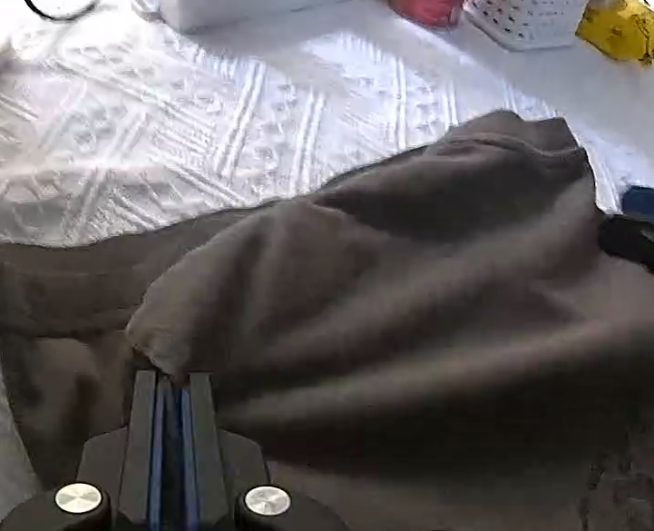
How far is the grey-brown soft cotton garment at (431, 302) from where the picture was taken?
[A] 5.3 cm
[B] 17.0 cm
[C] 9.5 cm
B
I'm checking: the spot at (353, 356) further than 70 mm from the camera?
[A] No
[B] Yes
B
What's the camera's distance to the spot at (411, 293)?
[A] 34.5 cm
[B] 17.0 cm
B
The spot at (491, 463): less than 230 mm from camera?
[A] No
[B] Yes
B
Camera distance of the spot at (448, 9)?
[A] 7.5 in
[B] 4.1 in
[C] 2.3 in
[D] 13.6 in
D
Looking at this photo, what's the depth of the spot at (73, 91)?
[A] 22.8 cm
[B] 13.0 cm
A
